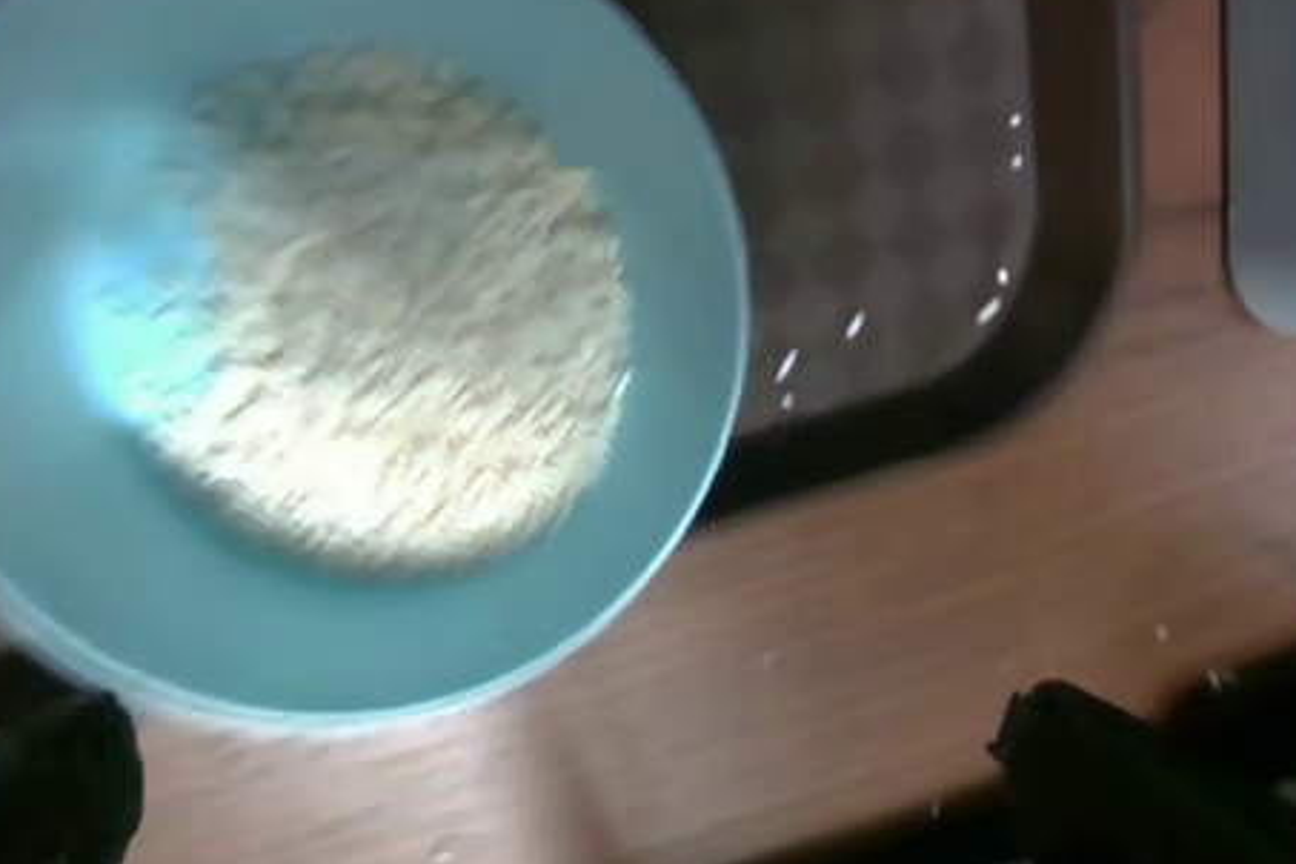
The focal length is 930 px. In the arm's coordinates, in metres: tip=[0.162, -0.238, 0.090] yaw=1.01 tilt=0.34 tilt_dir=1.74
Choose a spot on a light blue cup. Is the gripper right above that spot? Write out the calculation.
Light blue cup: pixel (21, 204)
Going straight down, the gripper lands at: (452, 498)
Error right in the image ≈ -0.064 m
Error up in the image ≈ 0.052 m
Image right, in the arm's axes = (cos(yaw), sin(yaw)) = (cos(1.01), sin(1.01)) = (0.532, 0.847)
Image up, in the arm's axes = (-sin(yaw), cos(yaw)) = (-0.847, 0.532)
Move = error right · image right + error up · image up = -0.064 · (0.532, 0.847) + 0.052 · (-0.847, 0.532) = (-0.078, -0.027) m
Target = tip + move = (0.162, -0.238) + (-0.078, -0.027) = (0.084, -0.265) m
Distance to move = √((-0.078)² + (-0.027)²) = 0.083 m
Lined up (within 0.02 m)? 0.083 ≥ 0.02, so no
